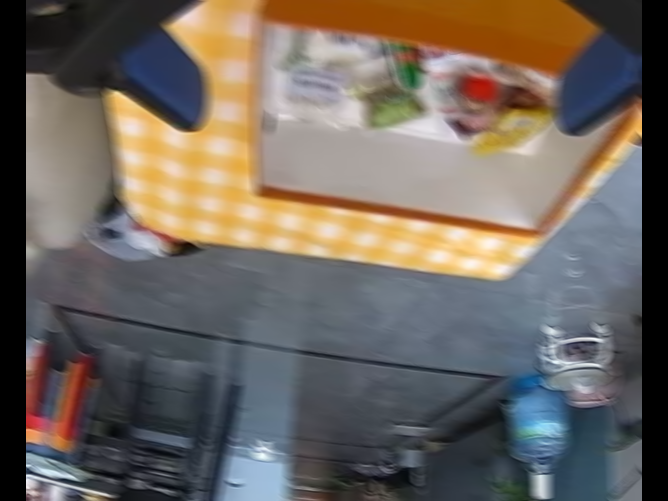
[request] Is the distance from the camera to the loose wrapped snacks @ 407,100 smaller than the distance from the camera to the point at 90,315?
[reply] yes
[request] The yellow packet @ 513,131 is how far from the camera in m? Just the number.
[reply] 0.5
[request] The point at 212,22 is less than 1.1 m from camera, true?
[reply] yes
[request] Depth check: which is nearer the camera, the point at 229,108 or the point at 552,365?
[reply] point at 229,108
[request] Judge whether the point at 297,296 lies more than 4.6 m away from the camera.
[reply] no
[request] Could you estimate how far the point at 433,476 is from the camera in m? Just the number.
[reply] 3.5
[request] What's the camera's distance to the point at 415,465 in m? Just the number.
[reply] 3.9
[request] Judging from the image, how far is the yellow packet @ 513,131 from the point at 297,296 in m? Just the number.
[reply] 1.5
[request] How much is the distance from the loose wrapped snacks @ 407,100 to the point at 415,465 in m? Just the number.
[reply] 3.8
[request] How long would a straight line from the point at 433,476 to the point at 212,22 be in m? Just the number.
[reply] 3.5
